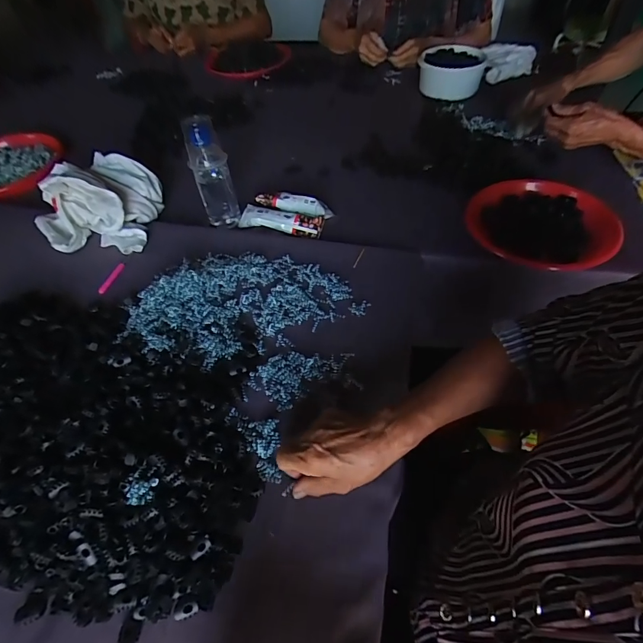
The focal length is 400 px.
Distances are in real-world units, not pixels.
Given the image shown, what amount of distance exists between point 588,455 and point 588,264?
0.440m

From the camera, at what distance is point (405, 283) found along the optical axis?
72.5cm

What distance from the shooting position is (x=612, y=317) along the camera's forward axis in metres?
0.302

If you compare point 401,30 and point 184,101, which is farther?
point 401,30

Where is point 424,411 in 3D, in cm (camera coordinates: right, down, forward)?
(10.1, 8.7, 38.5)

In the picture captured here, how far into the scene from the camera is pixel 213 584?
36.1 cm

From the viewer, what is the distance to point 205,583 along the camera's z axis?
0.360m

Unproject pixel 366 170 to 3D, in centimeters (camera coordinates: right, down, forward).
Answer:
(9.2, -31.1, 81.6)

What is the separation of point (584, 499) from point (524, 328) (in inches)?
7.86

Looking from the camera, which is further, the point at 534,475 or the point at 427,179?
the point at 427,179

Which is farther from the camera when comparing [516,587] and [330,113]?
[330,113]

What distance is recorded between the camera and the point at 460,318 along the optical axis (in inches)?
30.16

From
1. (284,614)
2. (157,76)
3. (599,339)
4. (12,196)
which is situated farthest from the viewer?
(157,76)

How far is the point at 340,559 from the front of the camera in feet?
1.245

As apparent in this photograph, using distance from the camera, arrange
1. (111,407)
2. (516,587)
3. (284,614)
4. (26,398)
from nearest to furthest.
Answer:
(516,587) → (284,614) → (111,407) → (26,398)

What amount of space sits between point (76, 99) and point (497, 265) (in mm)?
1361

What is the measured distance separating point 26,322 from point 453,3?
1.291 metres

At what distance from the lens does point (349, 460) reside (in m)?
0.371

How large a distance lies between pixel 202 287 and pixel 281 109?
82.9 centimetres

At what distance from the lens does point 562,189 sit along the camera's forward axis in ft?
2.251

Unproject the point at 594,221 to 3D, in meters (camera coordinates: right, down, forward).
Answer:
(0.462, -0.169, 0.668)

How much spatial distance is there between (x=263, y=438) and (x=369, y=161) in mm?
621

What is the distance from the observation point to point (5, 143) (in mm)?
953
